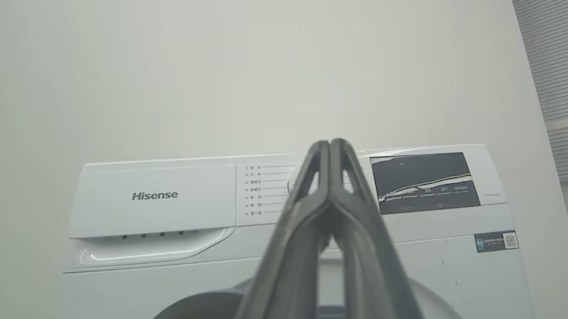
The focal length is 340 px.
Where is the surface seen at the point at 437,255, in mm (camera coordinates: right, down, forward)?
(212, 134, 453)

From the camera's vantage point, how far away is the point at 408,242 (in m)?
0.460

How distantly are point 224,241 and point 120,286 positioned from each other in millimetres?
126

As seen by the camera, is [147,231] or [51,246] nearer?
[147,231]

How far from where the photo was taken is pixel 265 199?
47.8 centimetres

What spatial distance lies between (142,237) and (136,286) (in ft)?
0.182

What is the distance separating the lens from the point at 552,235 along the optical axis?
41.17 inches

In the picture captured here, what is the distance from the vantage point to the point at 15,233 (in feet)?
3.257

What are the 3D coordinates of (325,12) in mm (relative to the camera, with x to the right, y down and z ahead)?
(129, -471, 1040)

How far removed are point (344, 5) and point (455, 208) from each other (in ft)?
2.559

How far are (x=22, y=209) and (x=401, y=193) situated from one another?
3.218 ft

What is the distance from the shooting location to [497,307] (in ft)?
1.437

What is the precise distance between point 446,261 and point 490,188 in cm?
13.6

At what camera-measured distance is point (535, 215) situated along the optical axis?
104.5 centimetres

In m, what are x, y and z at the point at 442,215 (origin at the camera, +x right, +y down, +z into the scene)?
(0.230, 0.084, 0.470)

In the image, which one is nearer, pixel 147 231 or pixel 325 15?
pixel 147 231

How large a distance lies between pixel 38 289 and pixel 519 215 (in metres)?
1.412

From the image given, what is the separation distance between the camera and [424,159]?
1.662 feet

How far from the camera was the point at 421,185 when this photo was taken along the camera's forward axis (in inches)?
19.26

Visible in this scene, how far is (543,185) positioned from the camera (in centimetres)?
106.5
